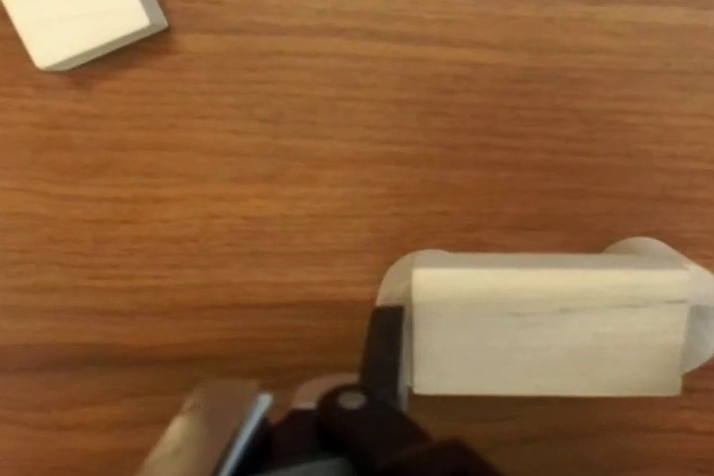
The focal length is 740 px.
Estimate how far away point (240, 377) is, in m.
0.207
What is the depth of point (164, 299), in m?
0.202
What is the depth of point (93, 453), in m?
0.211
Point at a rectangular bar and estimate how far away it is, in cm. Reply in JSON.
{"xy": [551, 333], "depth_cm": 15.2}
